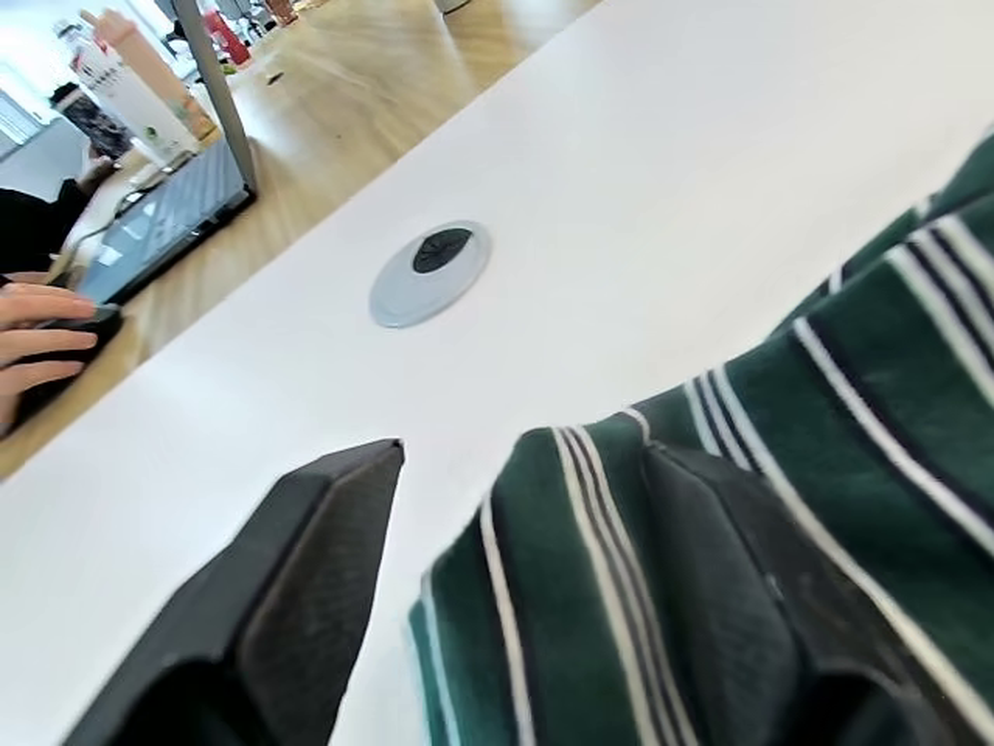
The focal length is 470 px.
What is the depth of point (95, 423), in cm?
28.2
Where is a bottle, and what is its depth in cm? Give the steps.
Position in the image: (98, 66)
Opposite edges: (106, 107), (137, 77)
Size in pixels = sqrt((137 - 106)^2 + (107 - 77)^2) = 43 px
Physical size ≈ 5.6 cm
Depth = focal length * physical size / size in pixels = 470 * 5.6 / 43 = 61.2 cm
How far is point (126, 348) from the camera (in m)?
0.348
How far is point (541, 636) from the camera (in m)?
0.087
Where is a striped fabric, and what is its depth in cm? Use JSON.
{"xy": [861, 411], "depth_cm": 8.6}
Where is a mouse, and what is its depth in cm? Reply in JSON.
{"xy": [104, 322], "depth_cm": 37.2}
